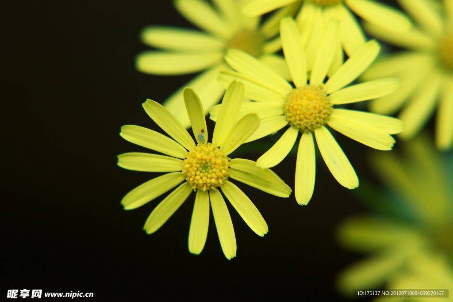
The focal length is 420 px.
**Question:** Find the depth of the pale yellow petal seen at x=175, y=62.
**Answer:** Approx. 0.06 meters.

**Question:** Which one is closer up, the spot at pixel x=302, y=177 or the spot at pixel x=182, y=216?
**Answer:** The spot at pixel x=302, y=177.

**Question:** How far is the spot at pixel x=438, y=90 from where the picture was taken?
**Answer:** Approx. 0.06 meters.

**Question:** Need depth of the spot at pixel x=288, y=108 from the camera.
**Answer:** Approx. 0.05 meters.

